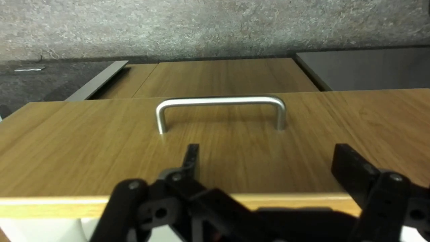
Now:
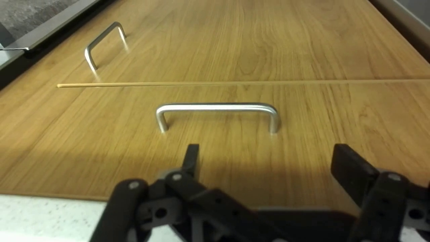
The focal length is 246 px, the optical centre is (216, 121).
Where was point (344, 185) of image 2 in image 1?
on the gripper
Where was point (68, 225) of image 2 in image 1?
out of view
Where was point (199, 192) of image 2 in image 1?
on the gripper
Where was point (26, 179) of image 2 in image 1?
out of view
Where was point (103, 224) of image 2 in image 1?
on the gripper
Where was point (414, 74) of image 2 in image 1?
hidden
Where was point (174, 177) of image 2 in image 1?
on the gripper
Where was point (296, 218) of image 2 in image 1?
on the gripper
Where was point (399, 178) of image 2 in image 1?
on the gripper
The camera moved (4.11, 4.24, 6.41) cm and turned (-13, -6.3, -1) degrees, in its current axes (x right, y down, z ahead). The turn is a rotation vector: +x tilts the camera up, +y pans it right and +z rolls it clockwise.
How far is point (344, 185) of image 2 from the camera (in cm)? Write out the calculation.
Same point in image 1: it moves with the camera, so can't triangulate
Depth ~ 14.3 cm
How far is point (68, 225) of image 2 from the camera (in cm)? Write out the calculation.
Same point in image 1: out of view, so can't triangulate
Depth ~ 16.2 cm
